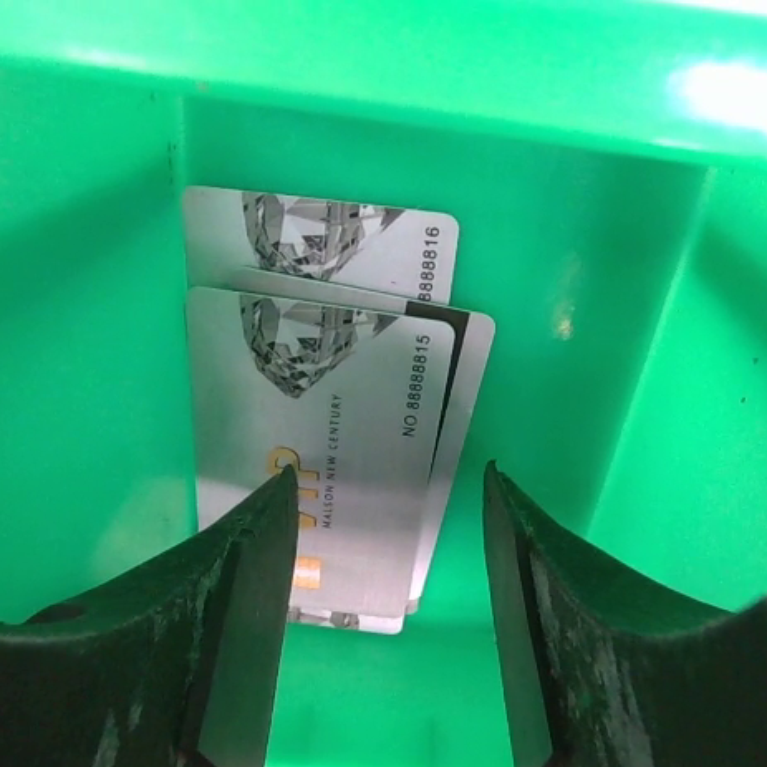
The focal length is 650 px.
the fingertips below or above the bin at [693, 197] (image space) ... Below.
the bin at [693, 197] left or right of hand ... Right.
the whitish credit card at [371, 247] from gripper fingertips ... 54mm.
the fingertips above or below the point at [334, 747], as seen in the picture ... Above.
